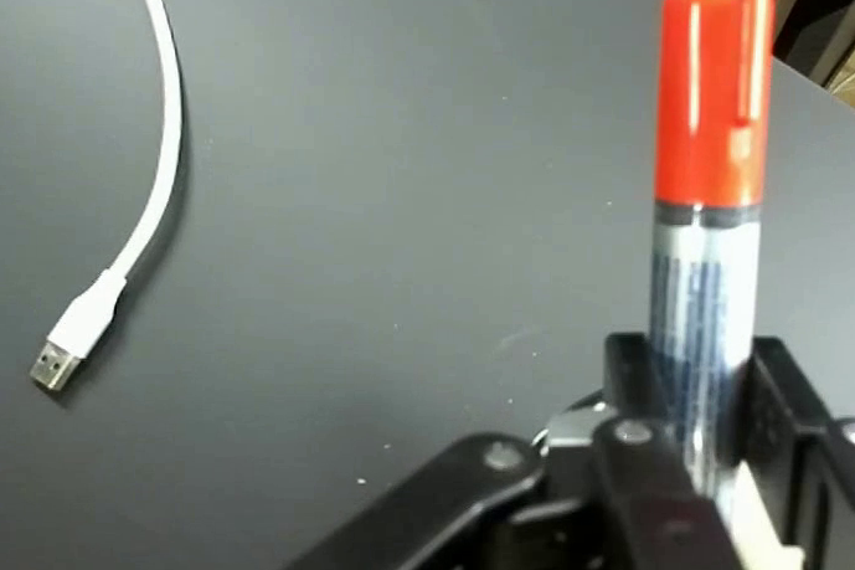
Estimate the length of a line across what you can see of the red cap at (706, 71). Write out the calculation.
True size ≈ 1.7 cm
Opposite edges: (662, 69), (770, 75)
Size in the image = √((770 - 662)² + (75 - 69)²) = 108 px
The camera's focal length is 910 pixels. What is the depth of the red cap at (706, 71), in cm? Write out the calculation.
Depth = focal length × true size / size in the image = 910 × 1.7 / 108 = 14.3 cm
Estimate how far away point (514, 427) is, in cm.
29.0
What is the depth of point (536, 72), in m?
0.334
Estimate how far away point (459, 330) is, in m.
0.300
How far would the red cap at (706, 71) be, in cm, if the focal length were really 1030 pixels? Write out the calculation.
Depth = focal length × true size / size in the image = 1030 × 1.7 / 108 = 16.2 cm
